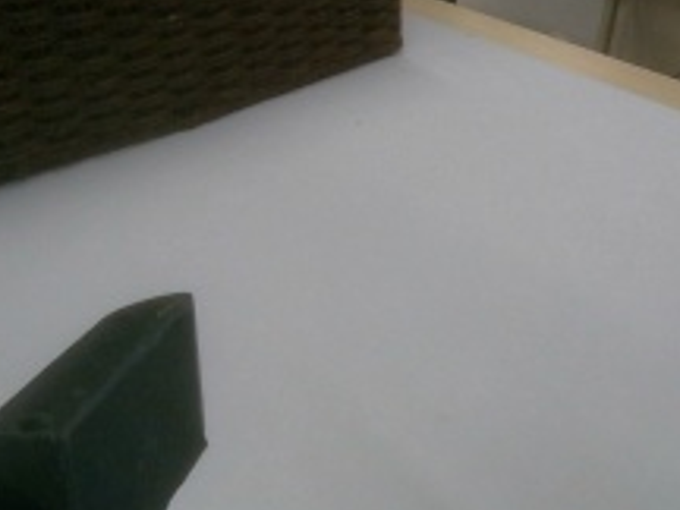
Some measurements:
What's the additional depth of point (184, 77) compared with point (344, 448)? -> Point (184, 77) is farther from the camera than point (344, 448) by 0.178 m.
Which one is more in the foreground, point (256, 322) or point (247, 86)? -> In the comparison between point (256, 322) and point (247, 86), the closer to the camera is point (256, 322).
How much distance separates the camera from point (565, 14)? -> Measured from the camera, point (565, 14) is 1.974 m away.
